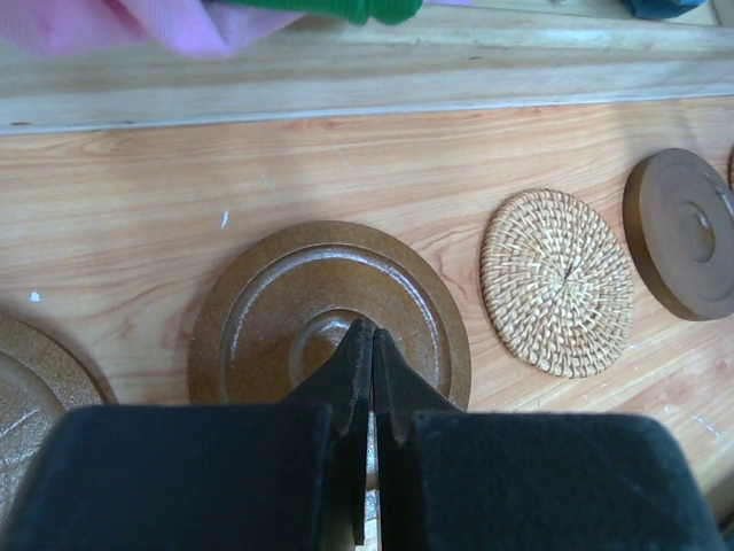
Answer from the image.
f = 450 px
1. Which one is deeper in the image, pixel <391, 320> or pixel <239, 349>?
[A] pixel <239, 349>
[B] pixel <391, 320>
[B] pixel <391, 320>
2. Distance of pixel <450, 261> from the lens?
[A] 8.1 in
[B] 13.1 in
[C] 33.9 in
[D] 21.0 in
[A] 8.1 in
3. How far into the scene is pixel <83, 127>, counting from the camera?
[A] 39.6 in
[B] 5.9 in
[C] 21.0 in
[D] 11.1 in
[B] 5.9 in
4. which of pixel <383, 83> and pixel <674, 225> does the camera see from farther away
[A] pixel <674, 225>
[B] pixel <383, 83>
[A] pixel <674, 225>
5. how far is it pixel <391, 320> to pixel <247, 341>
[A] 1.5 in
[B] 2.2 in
[B] 2.2 in
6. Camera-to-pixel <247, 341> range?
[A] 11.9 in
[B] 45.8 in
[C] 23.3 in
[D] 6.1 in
[D] 6.1 in
